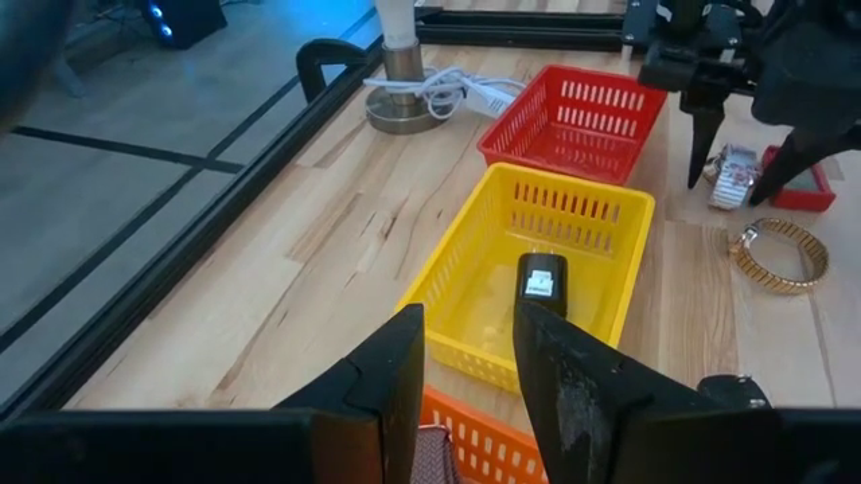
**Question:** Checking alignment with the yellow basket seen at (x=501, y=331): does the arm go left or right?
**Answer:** Should be right.

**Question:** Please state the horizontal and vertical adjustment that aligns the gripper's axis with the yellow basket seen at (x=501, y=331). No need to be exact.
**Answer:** Shift 0.03 m right and 0.10 m down.

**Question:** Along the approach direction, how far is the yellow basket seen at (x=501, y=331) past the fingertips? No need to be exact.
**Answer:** 0.15 m ahead.

